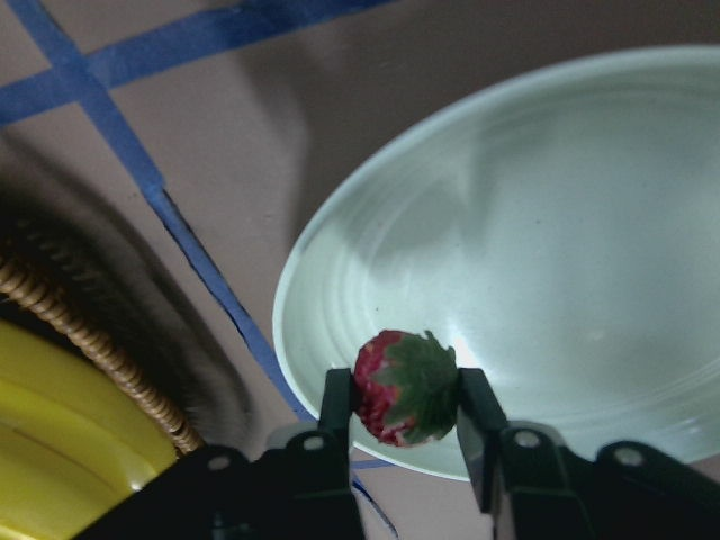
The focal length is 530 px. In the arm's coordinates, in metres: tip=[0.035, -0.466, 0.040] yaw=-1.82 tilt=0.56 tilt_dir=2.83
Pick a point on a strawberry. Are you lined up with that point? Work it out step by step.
Strawberry: at (406, 374)
Going straight down, the gripper lands at: (406, 307)
Gap right in the picture ≈ -0.001 m
Gap up in the picture ≈ 0.024 m, after correcting for the viewing angle (in raw pixels, the point is below the landing spot)
Picture right, in the arm's axes = (cos(yaw), sin(yaw)) = (cos(-1.82), sin(-1.82)) = (-0.247, -0.969)
Picture up, in the arm's axes = (-sin(yaw), cos(yaw)) = (0.969, -0.247)
Move = gap right · picture right + gap up · picture up = -0.001 · (-0.247, -0.969) + 0.024 · (0.969, -0.247) = (0.024, -0.005) m
Target = tip + move = (0.035, -0.466) + (0.024, -0.005) = (0.059, -0.471) m
Distance to move = √(0.024² + (-0.005)²) = 0.025 m
Lined up (within 0.02 m)? 0.025 ≥ 0.02, so no
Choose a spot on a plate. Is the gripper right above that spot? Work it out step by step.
Plate: at (536, 227)
Going straight down, the gripper lands at: (406, 307)
Gap right in the picture ≈ 0.037 m
Gap up in the picture ≈ 0.035 m
Picture right, in the arm's axes = (cos(yaw), sin(yaw)) = (cos(-1.82), sin(-1.82)) = (-0.247, -0.969)
Picture up, in the arm's axes = (-sin(yaw), cos(yaw)) = (0.969, -0.247)
Move = gap right · picture right + gap up · picture up = 0.037 · (-0.247, -0.969) + 0.035 · (0.969, -0.247) = (0.025, -0.044) m
Target = tip + move = (0.035, -0.466) + (0.025, -0.044) = (0.060, -0.510) m
Distance to move = √(0.025² + (-0.044)²) = 0.051 m
Lined up (within 0.02 m)? 0.051 ≥ 0.02, so no
